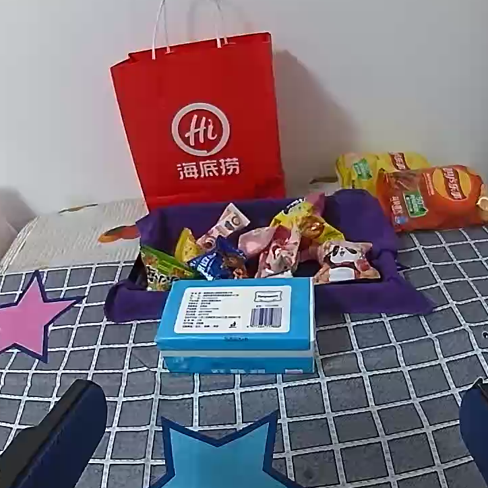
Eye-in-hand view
The estimated width of the blue box is 96 millimeters.
The real-world distance between the purple cloth at pixel (352, 212) and the red paper bag at pixel (195, 106) is approximately 273 millimeters.
Judging by eye, the purple cloth at pixel (352, 212) is 598 millimeters from the camera.
Taking its longest dimension, the blue box measures about 155 millimeters.
Measured from the camera, the blue box is 393 millimeters away.
